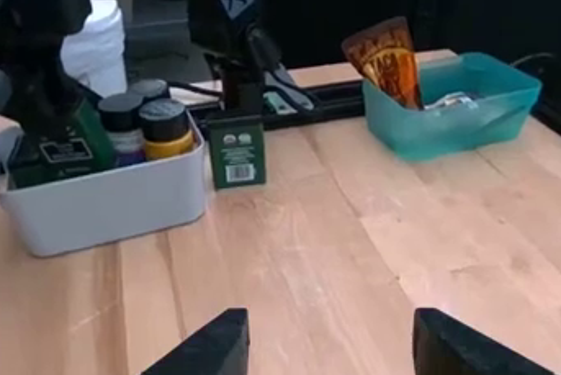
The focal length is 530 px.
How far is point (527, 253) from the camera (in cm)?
48.4
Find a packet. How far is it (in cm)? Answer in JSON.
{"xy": [380, 46], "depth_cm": 61.6}
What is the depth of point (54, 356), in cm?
41.0
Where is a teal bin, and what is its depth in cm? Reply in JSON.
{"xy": [424, 135], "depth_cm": 60.3}
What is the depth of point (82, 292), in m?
0.465
